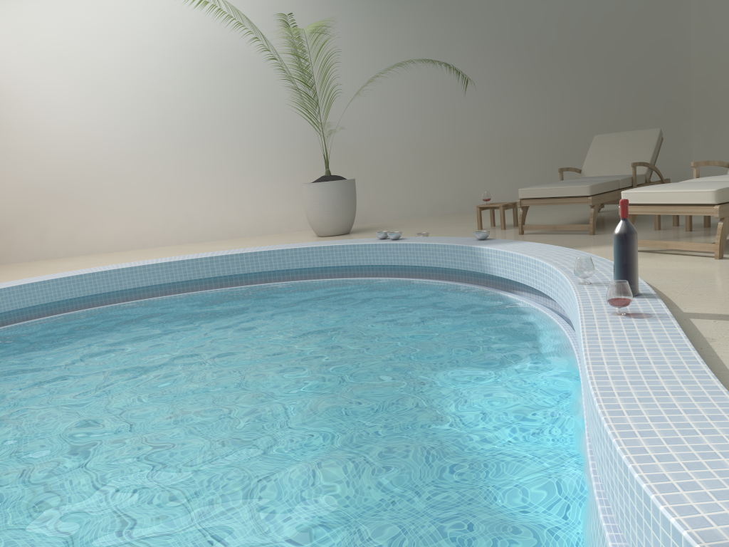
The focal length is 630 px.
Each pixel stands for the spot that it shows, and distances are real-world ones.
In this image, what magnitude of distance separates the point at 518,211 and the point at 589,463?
252 inches

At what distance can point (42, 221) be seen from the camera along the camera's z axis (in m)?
8.03

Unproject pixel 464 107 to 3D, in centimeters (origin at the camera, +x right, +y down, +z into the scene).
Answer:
(136, -225, 857)

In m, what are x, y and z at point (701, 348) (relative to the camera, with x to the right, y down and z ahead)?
(1.23, 0.27, 2.30)

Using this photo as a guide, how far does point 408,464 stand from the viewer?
7.21ft

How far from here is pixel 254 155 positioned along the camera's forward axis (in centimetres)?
827

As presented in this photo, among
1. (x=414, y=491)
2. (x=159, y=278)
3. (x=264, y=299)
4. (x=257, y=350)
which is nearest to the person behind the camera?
(x=414, y=491)

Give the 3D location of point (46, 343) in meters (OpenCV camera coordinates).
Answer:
(-2.30, 0.51, 4.57)

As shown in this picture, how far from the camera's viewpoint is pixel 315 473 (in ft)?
7.21

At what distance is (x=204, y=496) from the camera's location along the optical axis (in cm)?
211

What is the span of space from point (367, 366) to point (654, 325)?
1458 mm

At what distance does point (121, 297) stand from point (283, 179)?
309 centimetres

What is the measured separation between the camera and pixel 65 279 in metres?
5.61

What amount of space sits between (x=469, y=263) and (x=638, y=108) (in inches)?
214

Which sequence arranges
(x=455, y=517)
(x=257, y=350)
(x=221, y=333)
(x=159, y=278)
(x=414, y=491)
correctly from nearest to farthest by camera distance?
(x=455, y=517) → (x=414, y=491) → (x=257, y=350) → (x=221, y=333) → (x=159, y=278)

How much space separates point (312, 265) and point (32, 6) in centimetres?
499

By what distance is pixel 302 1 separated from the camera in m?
8.07

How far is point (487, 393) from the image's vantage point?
277 cm

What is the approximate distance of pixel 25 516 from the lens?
6.89 feet

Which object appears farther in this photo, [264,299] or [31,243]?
[31,243]

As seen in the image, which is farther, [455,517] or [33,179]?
[33,179]

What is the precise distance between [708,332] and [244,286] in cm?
442

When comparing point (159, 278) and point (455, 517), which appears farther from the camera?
point (159, 278)
